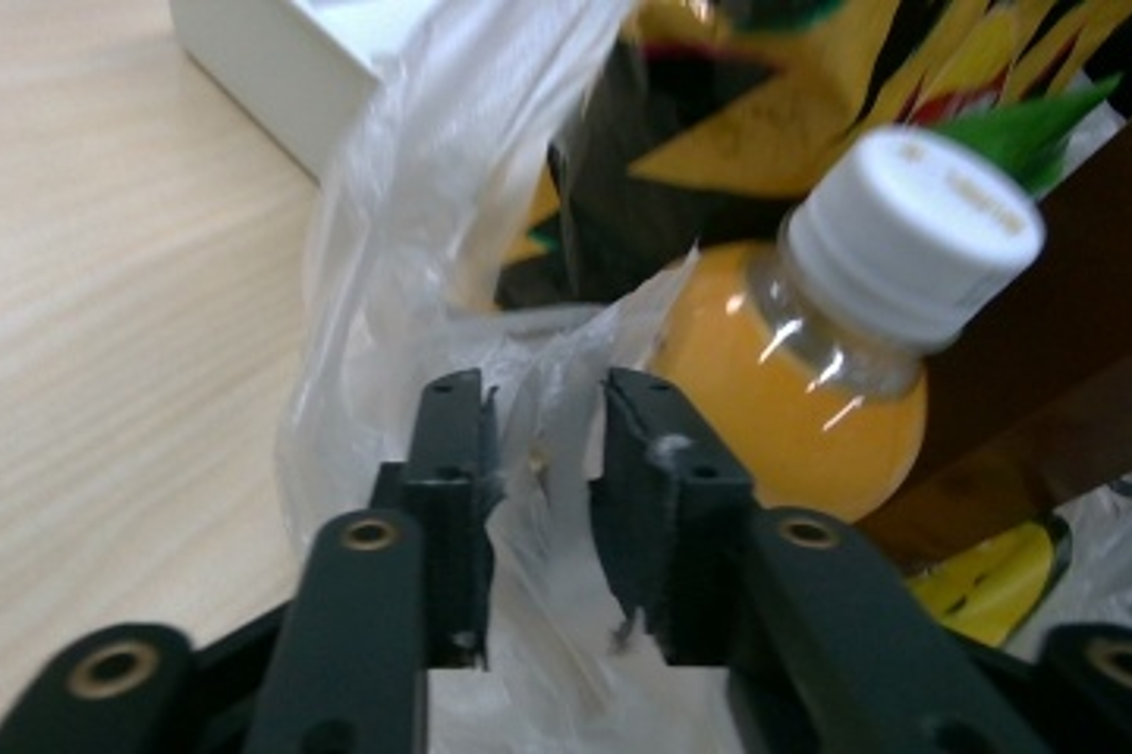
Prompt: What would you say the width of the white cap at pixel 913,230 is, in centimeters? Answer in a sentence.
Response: The breadth of the white cap at pixel 913,230 is about 3.2 cm.

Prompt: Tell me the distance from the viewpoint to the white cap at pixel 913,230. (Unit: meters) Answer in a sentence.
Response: Seen from the camera, the white cap at pixel 913,230 lies at a depth of 0.092 m.

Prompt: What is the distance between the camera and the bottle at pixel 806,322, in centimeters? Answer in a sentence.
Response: The camera is separated from the bottle at pixel 806,322 by 11.1 cm.

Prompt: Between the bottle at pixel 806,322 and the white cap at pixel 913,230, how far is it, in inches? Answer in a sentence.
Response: The real-world distance between the white cap at pixel 913,230 and the bottle at pixel 806,322 is approximately 0.9 in.

